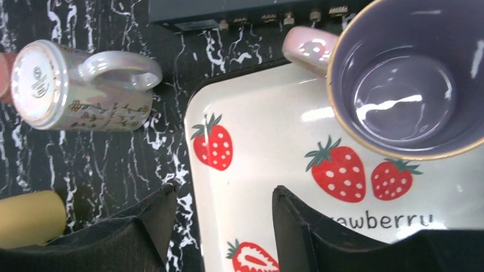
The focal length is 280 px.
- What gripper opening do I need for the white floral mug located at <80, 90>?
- around 0.080 metres
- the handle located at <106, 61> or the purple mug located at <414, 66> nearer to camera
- the purple mug
